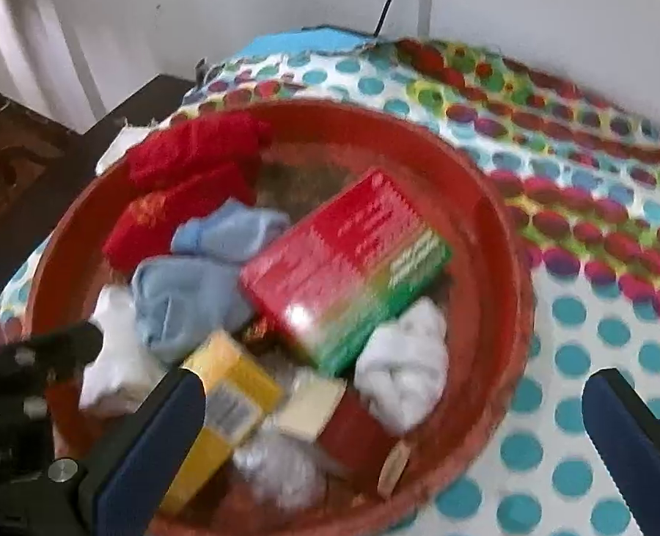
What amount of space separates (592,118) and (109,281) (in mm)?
450

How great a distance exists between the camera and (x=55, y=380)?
12.9cm

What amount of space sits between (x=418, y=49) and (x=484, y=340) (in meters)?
0.301

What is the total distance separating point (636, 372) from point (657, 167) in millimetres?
218

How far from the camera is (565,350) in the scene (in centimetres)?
24.7

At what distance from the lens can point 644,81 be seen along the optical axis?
0.332 metres

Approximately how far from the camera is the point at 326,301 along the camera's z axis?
23.6 cm

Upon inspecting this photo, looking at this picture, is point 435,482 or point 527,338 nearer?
point 435,482

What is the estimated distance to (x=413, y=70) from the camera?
41.5 centimetres

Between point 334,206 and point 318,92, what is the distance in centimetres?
18.8

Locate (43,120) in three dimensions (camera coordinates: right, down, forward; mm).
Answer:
(-1171, -555, 1475)

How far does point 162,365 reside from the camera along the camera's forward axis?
0.234 meters

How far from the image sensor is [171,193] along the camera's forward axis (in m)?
0.283

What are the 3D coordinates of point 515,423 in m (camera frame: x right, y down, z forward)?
(0.101, 0.089, 0.226)

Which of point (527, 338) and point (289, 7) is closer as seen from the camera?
point (527, 338)

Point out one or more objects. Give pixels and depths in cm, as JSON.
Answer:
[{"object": "red basin", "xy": [498, 257], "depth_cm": 26.5}, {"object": "spotted cloth", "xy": [615, 331], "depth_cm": 24.8}, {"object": "red box", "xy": [343, 273], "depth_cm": 24.2}]

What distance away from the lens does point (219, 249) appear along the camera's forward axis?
0.837 feet
